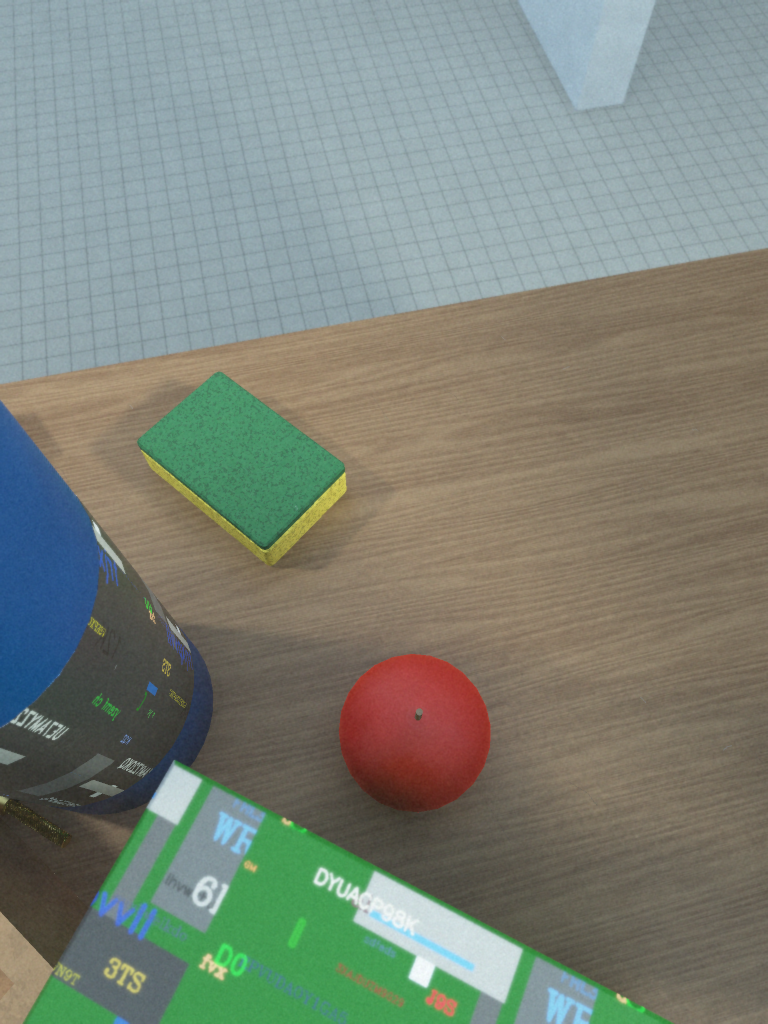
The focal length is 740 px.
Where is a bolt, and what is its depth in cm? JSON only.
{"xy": [34, 821], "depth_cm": 30.8}
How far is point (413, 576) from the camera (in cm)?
36.4
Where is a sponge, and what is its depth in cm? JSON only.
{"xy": [244, 466], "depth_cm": 36.0}
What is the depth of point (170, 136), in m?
1.465
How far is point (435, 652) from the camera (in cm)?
34.8
